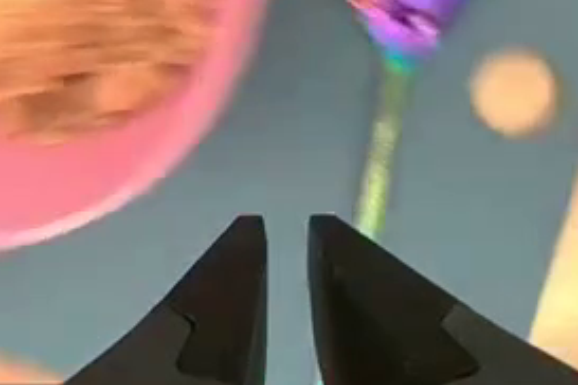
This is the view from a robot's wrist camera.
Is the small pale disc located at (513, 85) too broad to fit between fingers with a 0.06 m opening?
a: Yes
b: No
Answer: b
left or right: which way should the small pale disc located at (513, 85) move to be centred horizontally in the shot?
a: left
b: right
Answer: a
